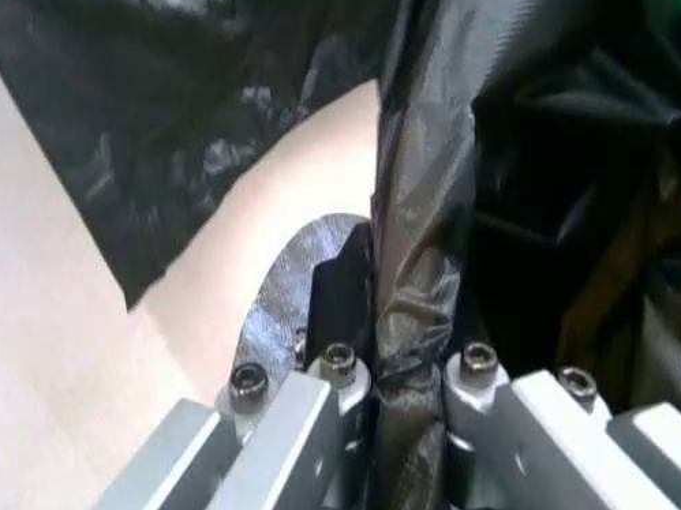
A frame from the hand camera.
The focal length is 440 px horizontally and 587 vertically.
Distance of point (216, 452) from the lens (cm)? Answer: 8 cm
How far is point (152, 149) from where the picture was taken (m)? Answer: 0.24 m
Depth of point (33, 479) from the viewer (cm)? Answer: 30 cm
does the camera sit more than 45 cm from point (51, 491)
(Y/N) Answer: N
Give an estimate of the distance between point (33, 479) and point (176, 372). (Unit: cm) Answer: 10 cm
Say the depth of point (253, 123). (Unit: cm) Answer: 31 cm
